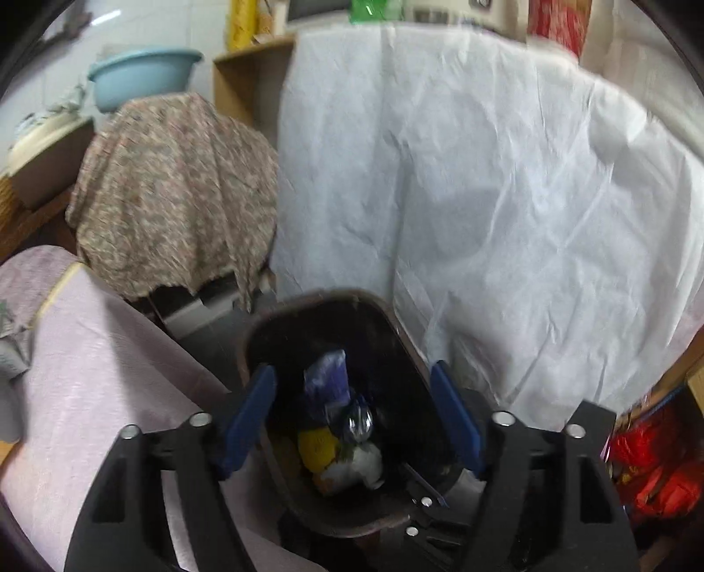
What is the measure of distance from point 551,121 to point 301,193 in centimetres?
40.9

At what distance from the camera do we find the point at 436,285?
1.030 ft

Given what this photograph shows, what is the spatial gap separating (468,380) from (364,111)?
1.313 feet

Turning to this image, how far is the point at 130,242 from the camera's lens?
0.490 meters

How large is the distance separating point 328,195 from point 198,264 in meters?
0.474

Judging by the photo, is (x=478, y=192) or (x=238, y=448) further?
(x=478, y=192)

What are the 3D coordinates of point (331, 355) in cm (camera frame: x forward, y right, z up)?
(46.9, -3.7, -10.7)

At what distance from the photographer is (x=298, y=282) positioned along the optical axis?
1.904 ft

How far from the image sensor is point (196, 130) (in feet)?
1.524

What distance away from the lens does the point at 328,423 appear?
0.509 meters

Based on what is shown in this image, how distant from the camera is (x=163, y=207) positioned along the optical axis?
1.663ft

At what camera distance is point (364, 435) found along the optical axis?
488mm

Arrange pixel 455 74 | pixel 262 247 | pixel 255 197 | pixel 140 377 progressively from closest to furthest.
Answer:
pixel 140 377, pixel 455 74, pixel 255 197, pixel 262 247

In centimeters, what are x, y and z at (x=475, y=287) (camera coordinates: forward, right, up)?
(26.3, 12.9, 0.8)

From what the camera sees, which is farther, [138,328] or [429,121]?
[429,121]

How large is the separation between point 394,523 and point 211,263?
769mm

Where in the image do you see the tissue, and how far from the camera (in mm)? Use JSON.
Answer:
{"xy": [359, 463], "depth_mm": 434}

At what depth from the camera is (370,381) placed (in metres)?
0.490

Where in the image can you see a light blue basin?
(141, 80)
